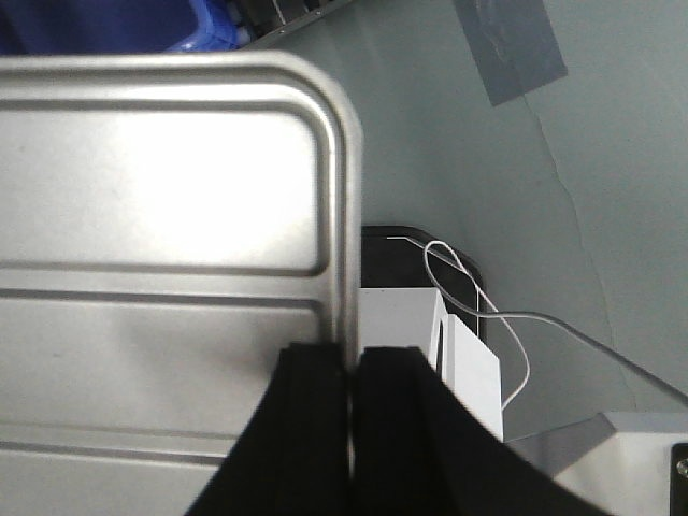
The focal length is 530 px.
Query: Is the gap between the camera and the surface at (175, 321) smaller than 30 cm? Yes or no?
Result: Yes.
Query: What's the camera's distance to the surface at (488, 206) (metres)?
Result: 1.046 m.
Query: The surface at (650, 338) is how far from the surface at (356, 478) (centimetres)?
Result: 118.6 cm.
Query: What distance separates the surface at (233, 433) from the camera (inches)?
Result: 5.7 in.
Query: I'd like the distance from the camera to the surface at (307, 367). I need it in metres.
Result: 0.105 m.
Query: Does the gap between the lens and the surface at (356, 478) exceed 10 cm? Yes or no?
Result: No.
